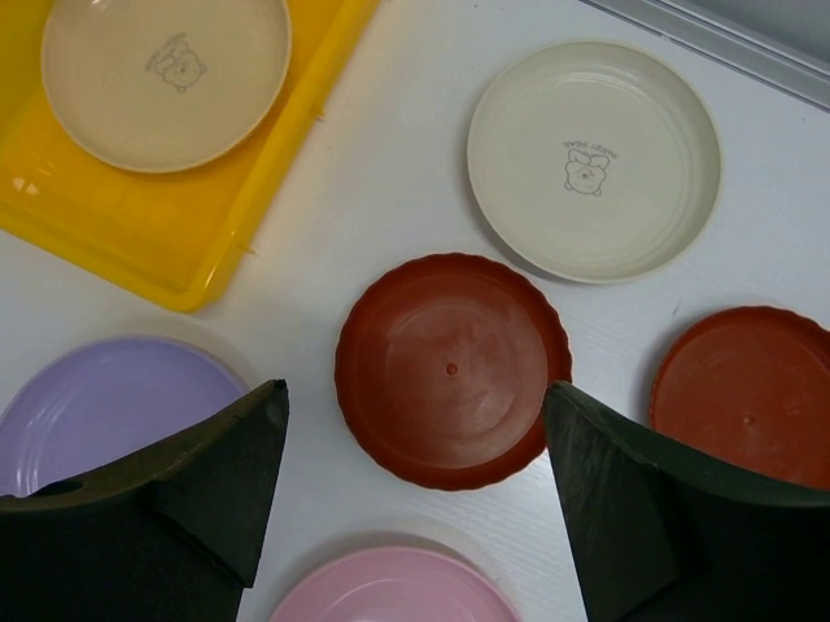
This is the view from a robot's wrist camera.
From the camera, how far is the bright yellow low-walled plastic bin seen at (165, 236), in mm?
400

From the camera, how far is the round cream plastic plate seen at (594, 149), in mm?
414

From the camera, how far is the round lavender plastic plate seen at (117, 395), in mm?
376

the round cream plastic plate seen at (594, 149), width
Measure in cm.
20

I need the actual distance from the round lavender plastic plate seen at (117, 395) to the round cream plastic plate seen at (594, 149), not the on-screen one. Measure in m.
0.42

